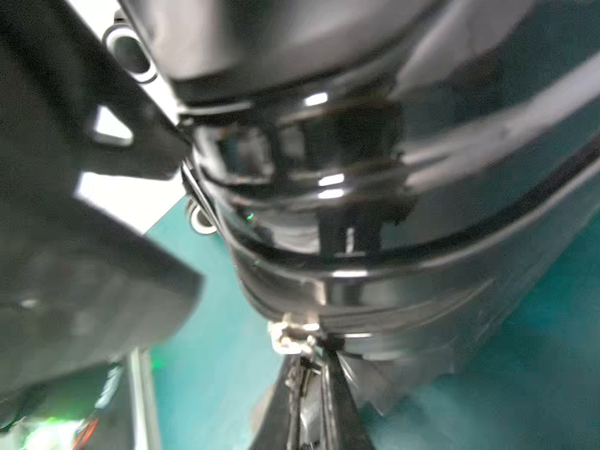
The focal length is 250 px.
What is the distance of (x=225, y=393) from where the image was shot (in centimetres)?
24.5

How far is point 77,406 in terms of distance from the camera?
0.897 feet

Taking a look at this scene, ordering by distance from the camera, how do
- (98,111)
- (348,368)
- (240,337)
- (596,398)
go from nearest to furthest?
(98,111), (348,368), (596,398), (240,337)

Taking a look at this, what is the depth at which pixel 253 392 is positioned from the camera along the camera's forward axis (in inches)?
9.20

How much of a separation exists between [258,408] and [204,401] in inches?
2.51

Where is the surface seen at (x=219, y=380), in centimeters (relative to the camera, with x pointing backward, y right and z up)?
(-25.6, -8.2, -14.7)

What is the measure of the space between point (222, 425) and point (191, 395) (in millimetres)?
52

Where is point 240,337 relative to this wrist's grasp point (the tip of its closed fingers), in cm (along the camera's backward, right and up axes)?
(-17.9, -6.4, -6.4)

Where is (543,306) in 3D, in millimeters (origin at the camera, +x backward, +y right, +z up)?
(-180, 173, -54)

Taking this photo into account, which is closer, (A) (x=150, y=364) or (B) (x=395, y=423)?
(B) (x=395, y=423)

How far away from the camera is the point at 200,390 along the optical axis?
259 mm

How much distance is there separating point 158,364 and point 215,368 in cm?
9.1

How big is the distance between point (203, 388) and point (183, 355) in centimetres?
5.4

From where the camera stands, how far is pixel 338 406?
2.74 inches

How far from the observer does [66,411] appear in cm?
26.9

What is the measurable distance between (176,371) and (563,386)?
1.090 ft

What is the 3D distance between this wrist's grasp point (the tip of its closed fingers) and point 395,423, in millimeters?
133

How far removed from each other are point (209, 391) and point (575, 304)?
1.012ft

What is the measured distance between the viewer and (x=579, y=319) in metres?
0.168

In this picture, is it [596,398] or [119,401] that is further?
[119,401]

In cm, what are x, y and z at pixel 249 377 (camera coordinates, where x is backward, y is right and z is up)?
(-24.4, -4.9, -13.7)

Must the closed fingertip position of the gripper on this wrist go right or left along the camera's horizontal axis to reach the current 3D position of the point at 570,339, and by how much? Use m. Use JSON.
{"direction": "right", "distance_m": 0.176}

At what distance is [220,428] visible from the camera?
22.7 centimetres

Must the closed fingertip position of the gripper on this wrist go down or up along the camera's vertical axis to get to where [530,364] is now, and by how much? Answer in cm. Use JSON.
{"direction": "down", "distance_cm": 3.5}

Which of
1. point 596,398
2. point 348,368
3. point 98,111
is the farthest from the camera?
point 596,398

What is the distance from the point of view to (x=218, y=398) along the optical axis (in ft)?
0.804
